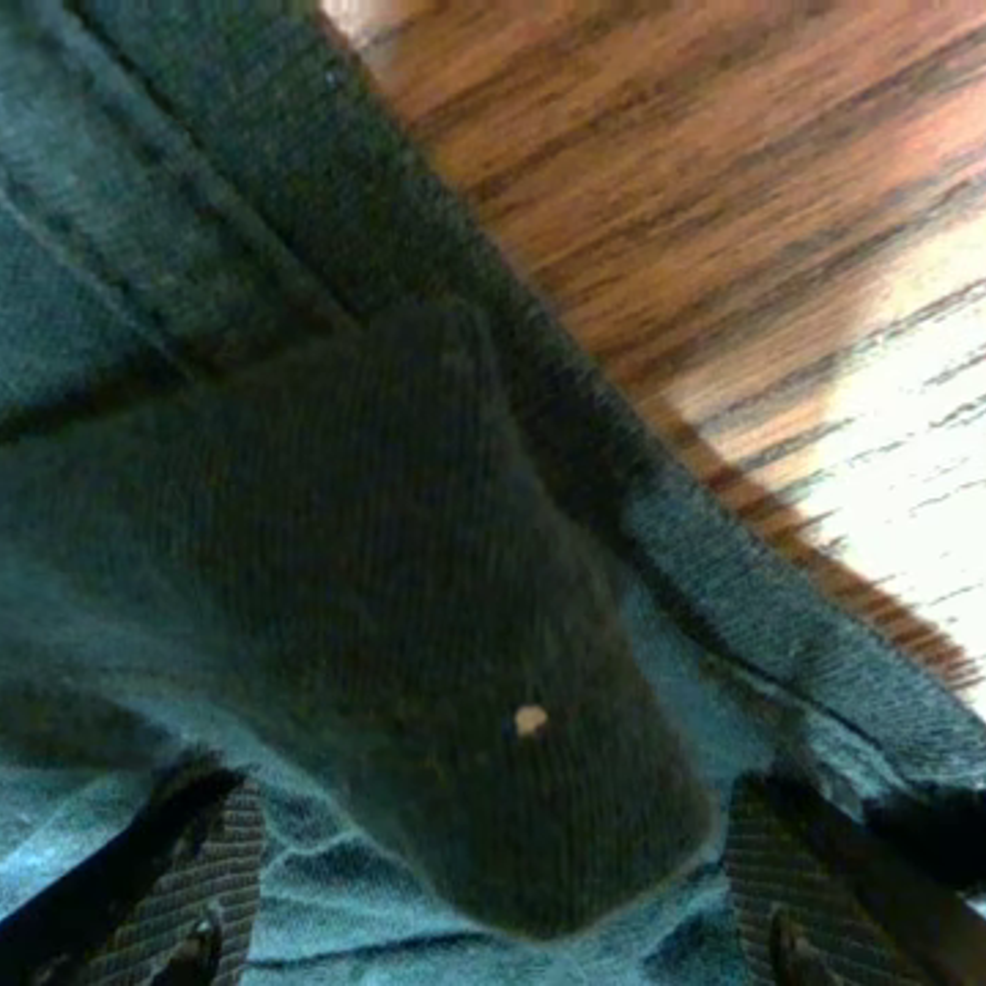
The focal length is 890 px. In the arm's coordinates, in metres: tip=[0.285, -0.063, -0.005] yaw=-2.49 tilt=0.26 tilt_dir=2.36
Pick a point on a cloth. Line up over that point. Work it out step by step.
Cloth: pixel (247, 505)
Spot straight below the gripper: (491, 815)
Gap right in the image ≈ -0.018 m
Gap up in the image ≈ 0.044 m
Image right, in the arm's axes = (cos(yaw), sin(yaw)) = (cos(-2.49), sin(-2.49)) = (-0.795, -0.606)
Image up, in the arm's axes = (-sin(yaw), cos(yaw)) = (0.606, -0.795)
Move = gap right · image right + gap up · image up = -0.018 · (-0.795, -0.606) + 0.044 · (0.606, -0.795) = (0.041, -0.024) m
Goal = tip + move = (0.285, -0.063) + (0.041, -0.024) = (0.326, -0.087) m
Length of the move = √(0.041² + (-0.024)²) = 0.048 m
Already lined up (within 0.02 m)? 0.048 ≥ 0.02, so no
